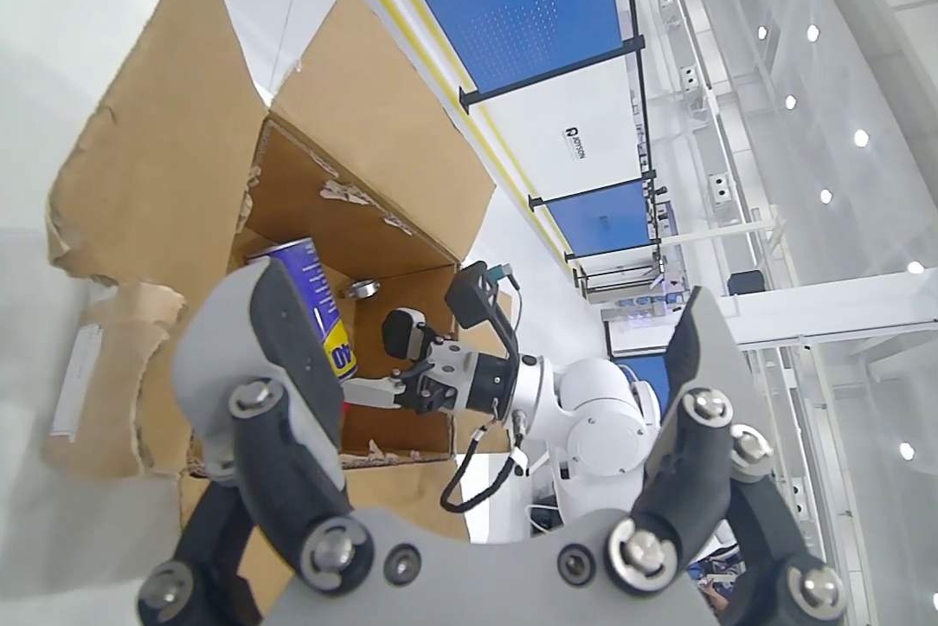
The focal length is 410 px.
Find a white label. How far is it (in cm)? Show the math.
Position in the image: (87, 341)
Edges: (61, 435), (93, 323)
Size in pixels = √((93 - 61)² + (435 - 323)²) = 116 px
Physical size ≈ 7.6 cm
Depth = focal length · physical size / size in pixels = 410 · 7.6 / 116 = 26.9 cm
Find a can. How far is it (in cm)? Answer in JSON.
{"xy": [298, 259], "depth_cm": 41.7}
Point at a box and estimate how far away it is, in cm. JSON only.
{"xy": [180, 177], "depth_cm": 18.5}
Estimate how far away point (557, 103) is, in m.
2.830
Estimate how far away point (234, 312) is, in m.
0.081
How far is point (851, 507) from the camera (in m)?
4.787
